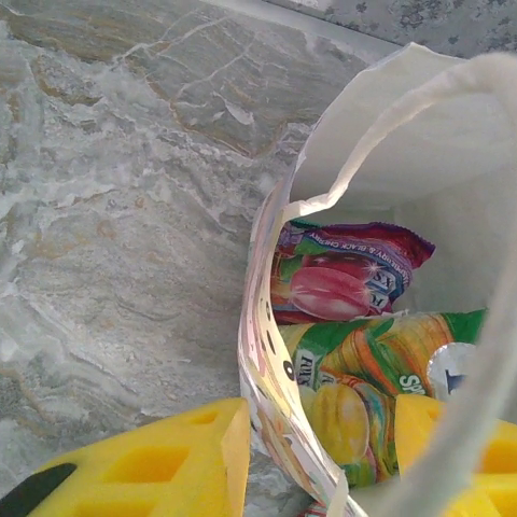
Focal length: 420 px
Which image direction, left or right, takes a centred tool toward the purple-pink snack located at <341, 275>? right
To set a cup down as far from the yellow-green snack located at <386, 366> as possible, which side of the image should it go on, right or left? left
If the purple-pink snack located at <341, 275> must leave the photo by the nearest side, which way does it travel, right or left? right
